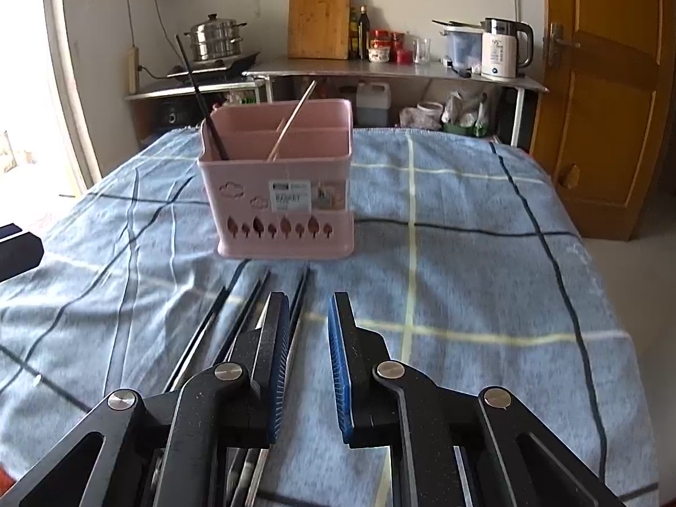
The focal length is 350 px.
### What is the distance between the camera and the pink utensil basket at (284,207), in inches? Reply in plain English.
The pink utensil basket at (284,207) sits 13.2 in from the camera.

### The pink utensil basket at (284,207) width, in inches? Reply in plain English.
The pink utensil basket at (284,207) is roughly 5.4 in across.

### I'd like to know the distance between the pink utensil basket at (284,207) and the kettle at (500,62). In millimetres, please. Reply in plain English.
The pink utensil basket at (284,207) and the kettle at (500,62) are 1146 mm apart.

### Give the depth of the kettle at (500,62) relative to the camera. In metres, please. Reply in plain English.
The camera is separated from the kettle at (500,62) by 1.030 m.

